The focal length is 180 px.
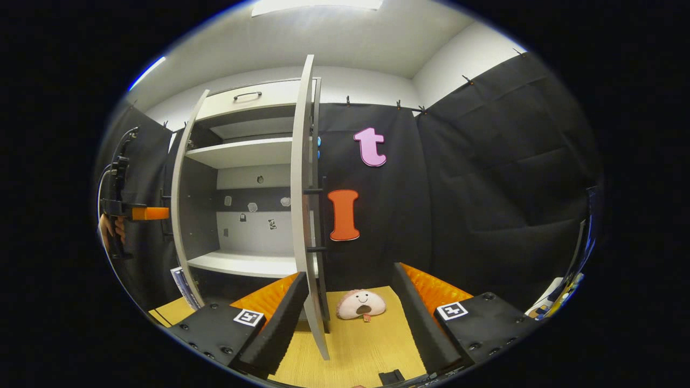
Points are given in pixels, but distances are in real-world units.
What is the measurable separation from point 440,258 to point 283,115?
1.127 metres

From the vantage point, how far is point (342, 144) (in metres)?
0.964

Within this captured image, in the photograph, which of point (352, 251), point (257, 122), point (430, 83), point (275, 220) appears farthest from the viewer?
point (430, 83)

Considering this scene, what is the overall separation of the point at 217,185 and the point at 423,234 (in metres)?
1.168

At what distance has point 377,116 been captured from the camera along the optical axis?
1.012m

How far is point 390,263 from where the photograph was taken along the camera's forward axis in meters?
0.912

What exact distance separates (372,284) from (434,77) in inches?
92.43

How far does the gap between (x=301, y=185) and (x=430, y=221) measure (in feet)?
3.027

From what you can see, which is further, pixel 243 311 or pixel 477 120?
pixel 477 120

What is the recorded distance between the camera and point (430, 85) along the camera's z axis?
142.8 cm

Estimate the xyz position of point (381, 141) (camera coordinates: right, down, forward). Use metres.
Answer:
(0.213, -0.388, 0.977)

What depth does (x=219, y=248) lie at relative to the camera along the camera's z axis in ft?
2.149

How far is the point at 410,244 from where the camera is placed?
3.009 feet

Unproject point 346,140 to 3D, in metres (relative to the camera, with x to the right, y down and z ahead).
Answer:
(0.005, -0.383, 0.968)

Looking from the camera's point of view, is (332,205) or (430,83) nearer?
(332,205)

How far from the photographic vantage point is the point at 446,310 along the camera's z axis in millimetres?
60

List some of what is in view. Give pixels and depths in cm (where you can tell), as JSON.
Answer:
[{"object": "pink plush toy", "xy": [360, 304], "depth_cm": 58.5}, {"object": "wooden floor", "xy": [366, 345]}]

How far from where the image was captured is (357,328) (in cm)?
50.6
